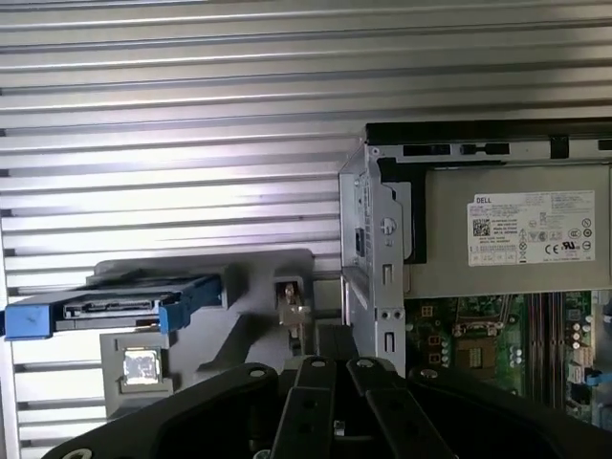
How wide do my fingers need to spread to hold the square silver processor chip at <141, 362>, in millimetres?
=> 35mm
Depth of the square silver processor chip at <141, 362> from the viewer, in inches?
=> 14.3in
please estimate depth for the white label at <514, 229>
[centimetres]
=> 22.4cm
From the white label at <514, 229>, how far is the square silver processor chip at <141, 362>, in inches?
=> 13.5in
